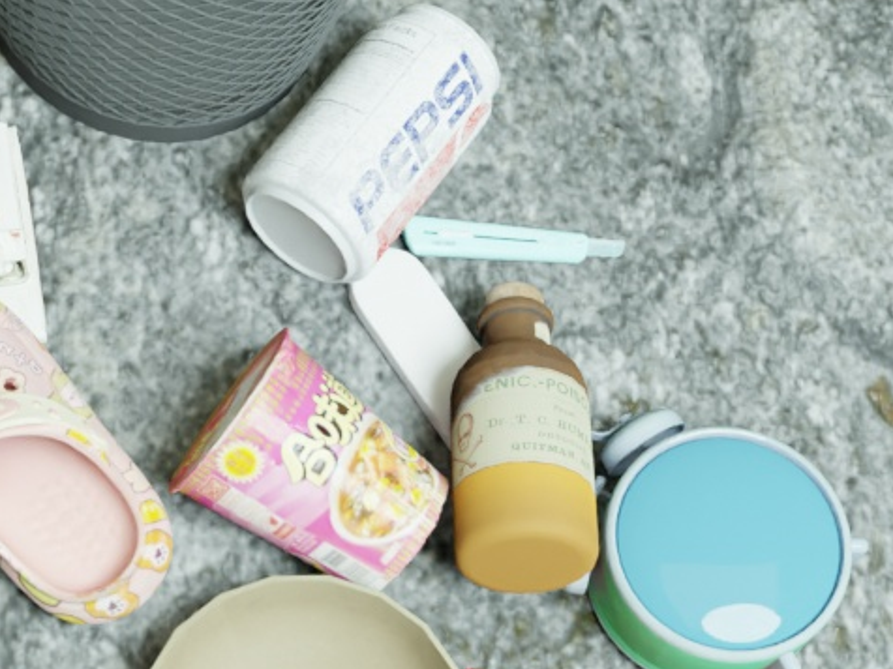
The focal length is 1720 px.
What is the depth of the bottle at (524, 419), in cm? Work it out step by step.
Endpoints: (515, 282), (528, 593)
Actual span ≈ 15.3 cm
Span in pixels = √((528 − 515)² + (593 − 282)²) = 311 px
Depth = focal length × actual span / span in pixels = 1720 × 15.3 / 311 = 84.6 cm
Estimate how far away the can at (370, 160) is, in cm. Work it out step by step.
Endpoints: (473, 28), (280, 259)
Actual span ≈ 15.4 cm
Span in pixels = √((473 − 280)² + (259 − 28)²) = 301 px
Depth = focal length × actual span / span in pixels = 1720 × 15.4 / 301 = 88.0 cm
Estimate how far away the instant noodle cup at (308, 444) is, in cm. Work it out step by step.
Endpoints: (217, 405), (419, 550)
Actual span ≈ 11.9 cm
Span in pixels = √((419 − 217)² + (550 − 405)²) = 249 px
Depth = focal length × actual span / span in pixels = 1720 × 11.9 / 249 = 82.2 cm
